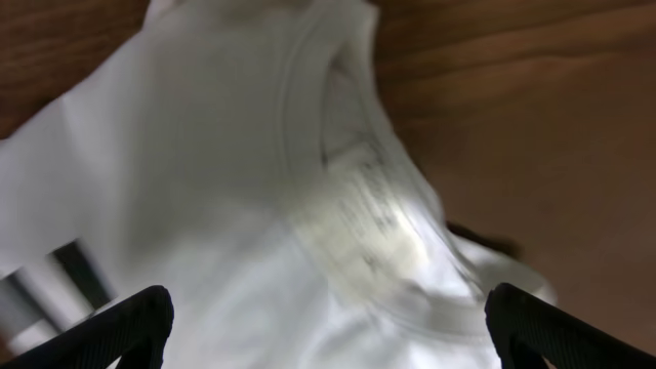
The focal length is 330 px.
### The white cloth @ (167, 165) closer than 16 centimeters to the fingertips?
yep

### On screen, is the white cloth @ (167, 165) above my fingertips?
yep

